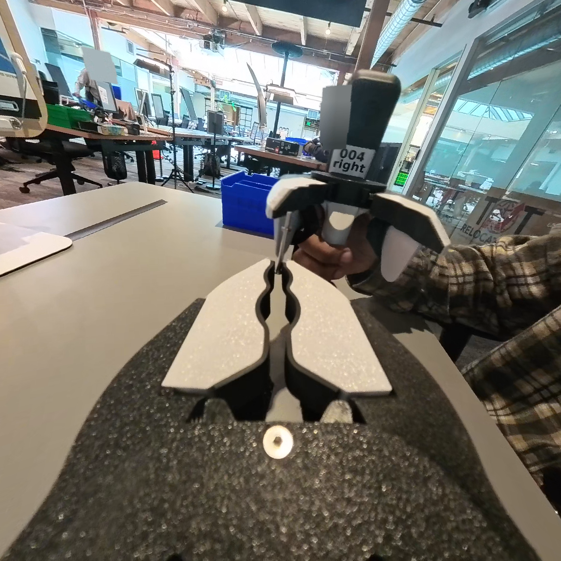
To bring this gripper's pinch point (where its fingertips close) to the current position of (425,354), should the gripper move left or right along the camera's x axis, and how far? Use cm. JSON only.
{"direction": "right", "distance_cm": 19.0}

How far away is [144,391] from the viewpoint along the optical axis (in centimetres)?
6.2

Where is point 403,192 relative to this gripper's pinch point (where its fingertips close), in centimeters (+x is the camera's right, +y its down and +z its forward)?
(205.5, -146.3, 379.2)

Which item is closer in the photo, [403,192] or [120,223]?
[120,223]

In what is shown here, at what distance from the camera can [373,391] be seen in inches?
2.50

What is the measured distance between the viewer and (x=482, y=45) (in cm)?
286.9

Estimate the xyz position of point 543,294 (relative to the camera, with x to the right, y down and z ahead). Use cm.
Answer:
(33.0, 1.7, 29.6)

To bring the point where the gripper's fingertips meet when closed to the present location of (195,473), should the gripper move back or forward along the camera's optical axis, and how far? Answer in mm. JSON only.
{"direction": "back", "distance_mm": 99}

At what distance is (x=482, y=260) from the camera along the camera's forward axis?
33.8 centimetres

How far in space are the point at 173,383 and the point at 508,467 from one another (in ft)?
0.956

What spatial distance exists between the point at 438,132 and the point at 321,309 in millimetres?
4535

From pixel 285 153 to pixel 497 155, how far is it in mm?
2208

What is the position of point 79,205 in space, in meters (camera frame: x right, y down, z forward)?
(-0.434, -0.162, 0.508)

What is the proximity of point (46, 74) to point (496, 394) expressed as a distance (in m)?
6.542

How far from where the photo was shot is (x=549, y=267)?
29.1cm

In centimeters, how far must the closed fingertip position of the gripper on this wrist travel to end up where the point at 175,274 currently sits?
26.2

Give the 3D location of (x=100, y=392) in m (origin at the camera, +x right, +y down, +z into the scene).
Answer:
(-0.146, 0.091, 0.191)

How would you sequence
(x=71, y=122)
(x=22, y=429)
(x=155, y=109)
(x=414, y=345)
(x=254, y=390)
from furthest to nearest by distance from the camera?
(x=155, y=109) → (x=71, y=122) → (x=414, y=345) → (x=22, y=429) → (x=254, y=390)

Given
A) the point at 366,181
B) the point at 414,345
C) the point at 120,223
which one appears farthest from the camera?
the point at 120,223

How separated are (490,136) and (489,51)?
45.87 inches

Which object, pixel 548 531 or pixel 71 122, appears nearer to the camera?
pixel 548 531

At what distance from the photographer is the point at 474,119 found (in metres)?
2.750

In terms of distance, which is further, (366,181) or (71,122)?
(71,122)

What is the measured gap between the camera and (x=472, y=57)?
2959 mm

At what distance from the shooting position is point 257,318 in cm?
8.6

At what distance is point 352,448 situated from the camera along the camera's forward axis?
49mm

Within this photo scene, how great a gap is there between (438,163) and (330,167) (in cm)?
404.7
